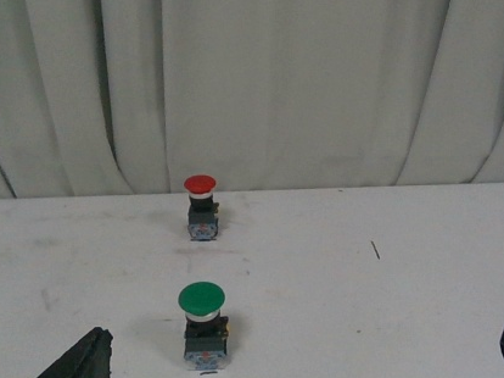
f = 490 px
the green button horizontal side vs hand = Left.
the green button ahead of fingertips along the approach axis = 9.4 inches.
